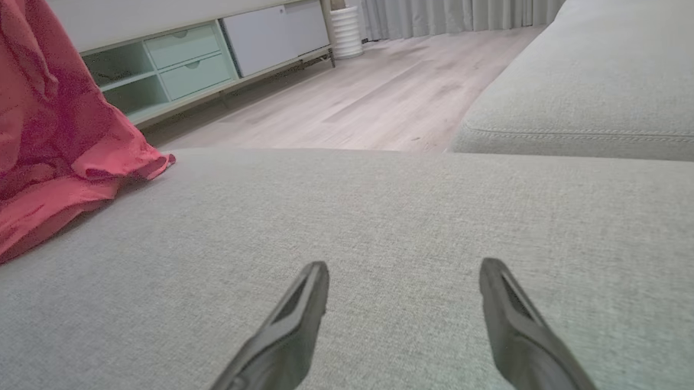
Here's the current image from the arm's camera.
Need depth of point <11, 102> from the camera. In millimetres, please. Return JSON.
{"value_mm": 354}

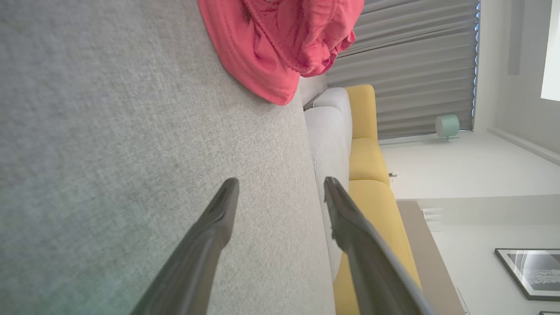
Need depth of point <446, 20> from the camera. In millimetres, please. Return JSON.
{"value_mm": 2729}

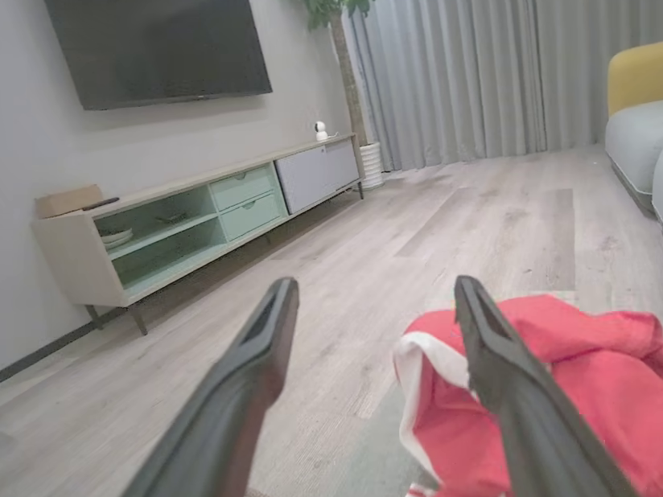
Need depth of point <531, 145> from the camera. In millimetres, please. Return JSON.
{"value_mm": 3291}

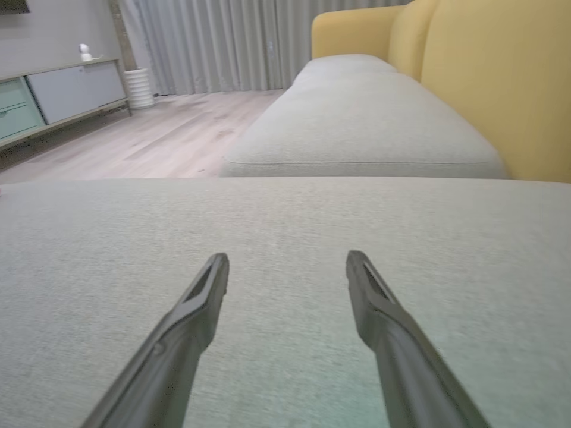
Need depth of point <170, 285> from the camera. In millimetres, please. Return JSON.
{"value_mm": 213}

